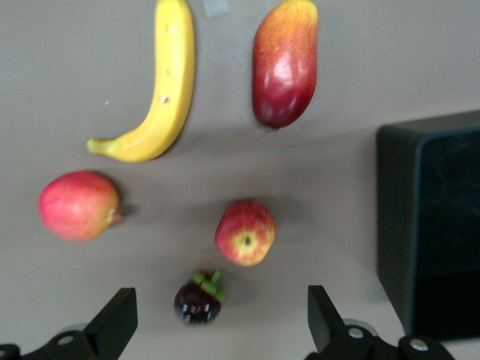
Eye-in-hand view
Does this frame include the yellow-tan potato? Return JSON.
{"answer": false}
Locate a banana with one point. Return JSON.
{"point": [173, 82]}
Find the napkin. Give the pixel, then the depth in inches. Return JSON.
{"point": null, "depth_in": null}
